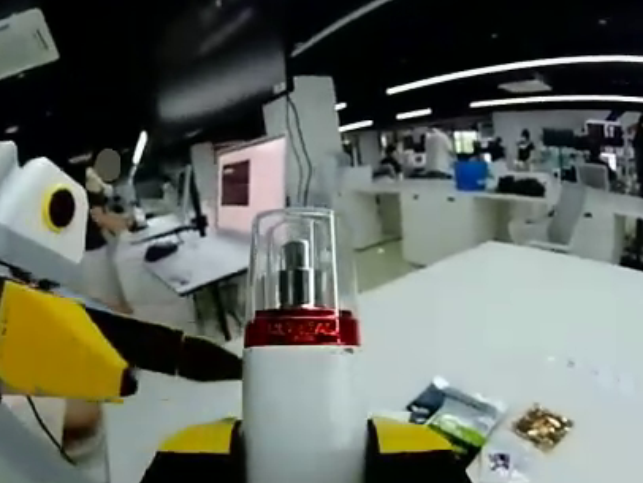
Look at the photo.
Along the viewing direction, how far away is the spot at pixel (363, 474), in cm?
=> approx. 8.3 centimeters
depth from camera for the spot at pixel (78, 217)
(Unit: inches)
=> approx. 6.3 inches
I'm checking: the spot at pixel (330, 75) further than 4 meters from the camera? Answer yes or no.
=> yes
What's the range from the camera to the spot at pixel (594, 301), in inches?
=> approx. 20.9 inches
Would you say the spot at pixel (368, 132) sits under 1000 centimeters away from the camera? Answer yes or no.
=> yes
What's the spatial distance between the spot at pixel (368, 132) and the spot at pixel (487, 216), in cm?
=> approx. 360.8 centimeters
